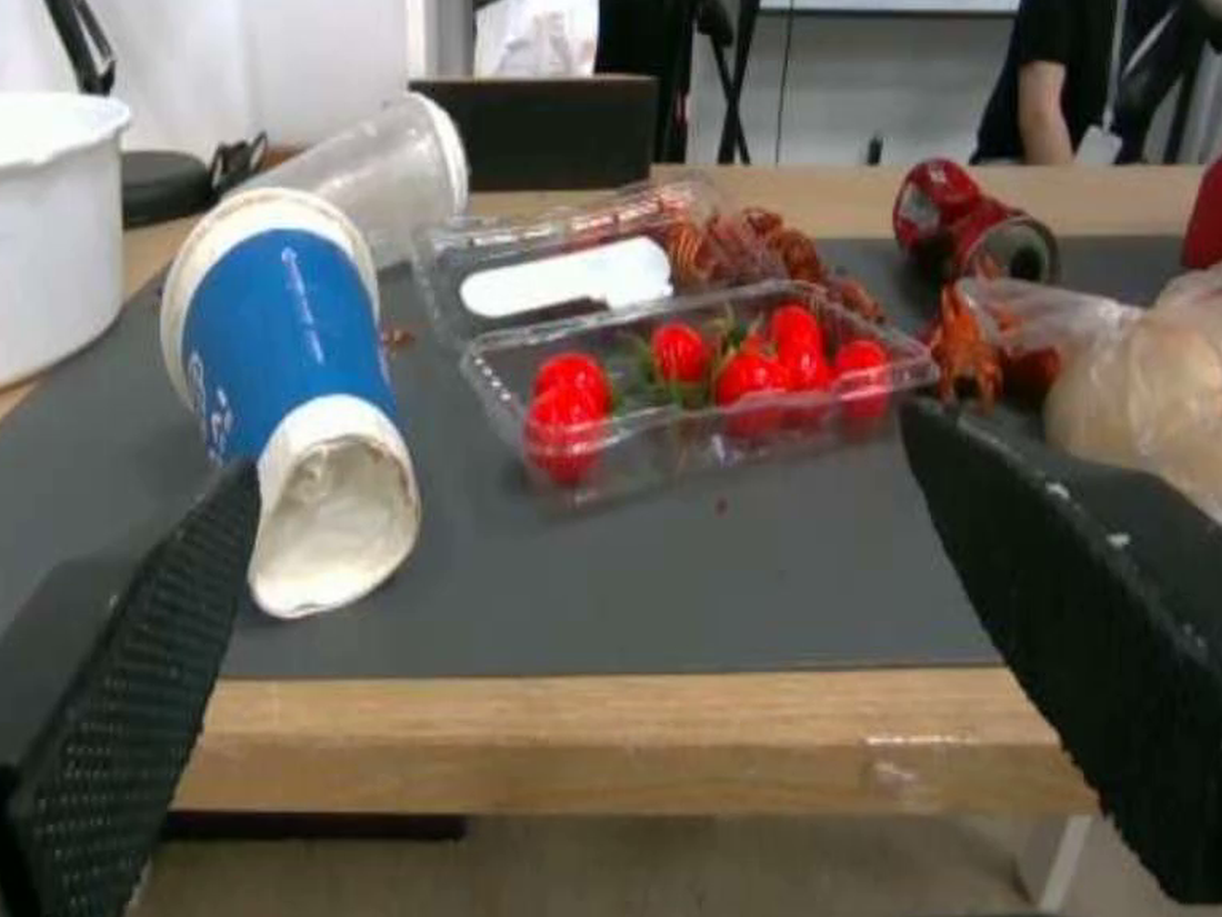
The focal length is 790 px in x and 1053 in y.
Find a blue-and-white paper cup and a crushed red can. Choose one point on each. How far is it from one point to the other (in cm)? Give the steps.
Blue-and-white paper cup: at (269, 301), depth ≈ 27.6 cm
Crushed red can: at (958, 233), depth ≈ 46.4 cm
Gap across the image ≈ 35.5 cm
Depth gap = 46.4 - 27.6 = 18.8 cm
Straight-line distance = sqrt(gap across the image^2 + depth gap^2) = sqrt(35.5^2 + 18.8^2) = 40.2 cm
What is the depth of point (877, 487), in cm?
32.2
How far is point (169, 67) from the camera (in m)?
0.802
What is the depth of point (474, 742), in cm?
22.0
